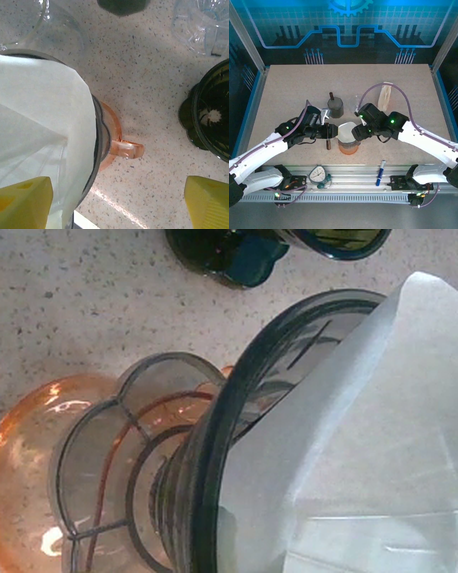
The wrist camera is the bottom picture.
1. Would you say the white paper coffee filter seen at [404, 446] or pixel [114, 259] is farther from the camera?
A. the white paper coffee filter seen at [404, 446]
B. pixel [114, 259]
B
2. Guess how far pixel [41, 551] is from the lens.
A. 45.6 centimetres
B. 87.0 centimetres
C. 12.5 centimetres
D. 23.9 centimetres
D
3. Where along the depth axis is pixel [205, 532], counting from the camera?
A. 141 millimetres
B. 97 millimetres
B
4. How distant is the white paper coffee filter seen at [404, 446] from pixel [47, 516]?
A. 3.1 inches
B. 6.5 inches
B
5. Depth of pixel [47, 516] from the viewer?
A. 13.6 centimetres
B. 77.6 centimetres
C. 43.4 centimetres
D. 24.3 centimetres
D
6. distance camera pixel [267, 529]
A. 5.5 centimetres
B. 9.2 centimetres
B
